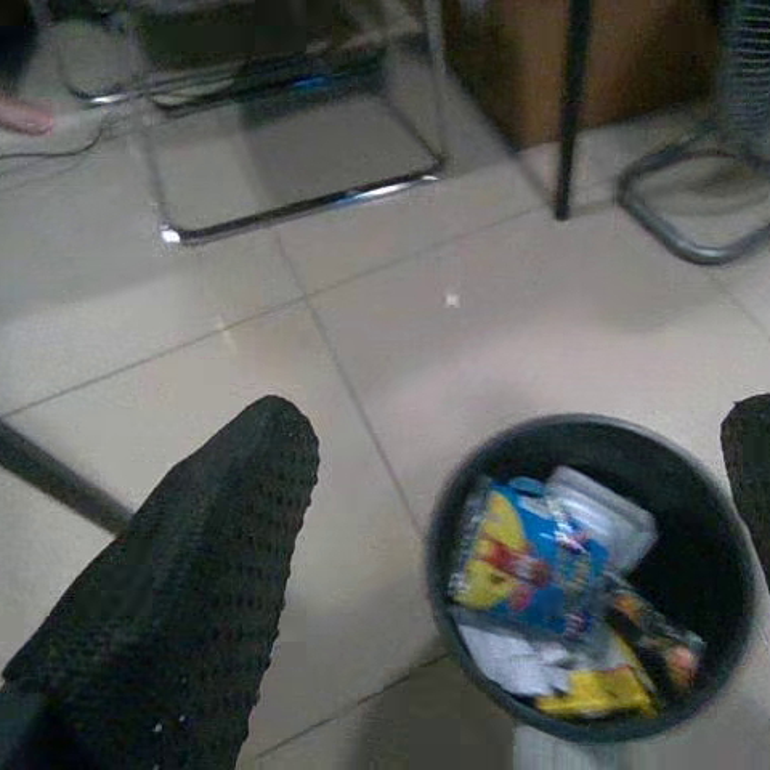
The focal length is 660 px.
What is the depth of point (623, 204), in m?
1.026
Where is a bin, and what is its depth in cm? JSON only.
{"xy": [456, 522], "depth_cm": 53.2}
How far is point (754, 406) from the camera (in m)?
0.099
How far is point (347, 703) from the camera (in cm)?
65.4
